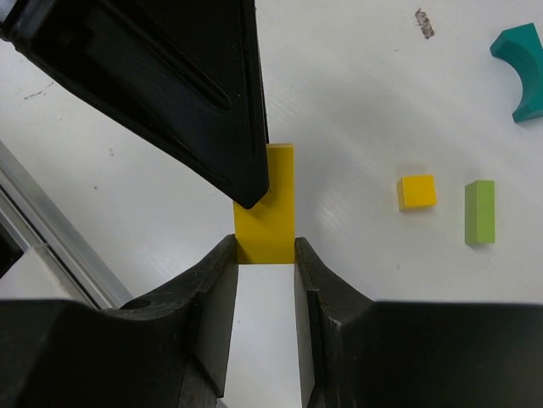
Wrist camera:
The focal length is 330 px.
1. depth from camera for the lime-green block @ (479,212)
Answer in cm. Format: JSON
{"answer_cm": 26.2}
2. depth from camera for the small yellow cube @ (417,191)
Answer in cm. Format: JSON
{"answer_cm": 27.1}
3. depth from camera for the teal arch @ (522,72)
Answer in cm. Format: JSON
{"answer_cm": 28.9}
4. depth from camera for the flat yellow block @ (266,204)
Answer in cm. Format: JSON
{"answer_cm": 13.5}
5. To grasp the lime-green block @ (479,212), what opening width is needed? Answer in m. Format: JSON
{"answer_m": 0.023}
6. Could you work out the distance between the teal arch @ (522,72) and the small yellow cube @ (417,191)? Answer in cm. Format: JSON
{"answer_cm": 14.6}
